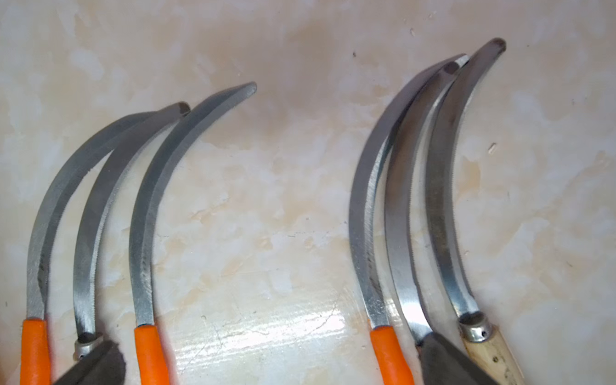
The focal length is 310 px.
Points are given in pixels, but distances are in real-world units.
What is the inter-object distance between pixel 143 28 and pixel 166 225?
12.5 cm

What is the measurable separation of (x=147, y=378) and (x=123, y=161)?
5.37 inches

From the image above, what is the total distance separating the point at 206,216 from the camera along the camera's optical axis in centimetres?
20.4

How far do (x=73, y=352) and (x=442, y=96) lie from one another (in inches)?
11.81

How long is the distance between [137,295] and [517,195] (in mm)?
259

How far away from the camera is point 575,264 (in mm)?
220

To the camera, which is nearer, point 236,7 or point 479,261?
point 236,7

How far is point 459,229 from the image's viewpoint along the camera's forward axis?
0.703 ft

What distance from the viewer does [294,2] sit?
19.7 cm

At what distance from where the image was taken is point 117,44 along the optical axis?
19.2 cm

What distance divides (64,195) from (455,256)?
26.3 centimetres

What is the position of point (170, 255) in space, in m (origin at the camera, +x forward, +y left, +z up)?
(0.205, 0.096, -0.040)

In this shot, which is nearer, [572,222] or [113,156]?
[113,156]

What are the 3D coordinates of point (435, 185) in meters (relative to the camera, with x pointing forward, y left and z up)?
(0.205, -0.079, 0.005)

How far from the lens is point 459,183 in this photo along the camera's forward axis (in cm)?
21.2

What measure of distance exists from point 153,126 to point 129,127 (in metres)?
0.018

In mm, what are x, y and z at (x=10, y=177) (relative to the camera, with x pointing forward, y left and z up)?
(194, 210, 10)

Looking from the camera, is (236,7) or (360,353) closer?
(236,7)

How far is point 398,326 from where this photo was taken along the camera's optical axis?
21.6cm

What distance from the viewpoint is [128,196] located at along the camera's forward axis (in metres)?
0.200

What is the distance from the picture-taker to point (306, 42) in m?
0.200
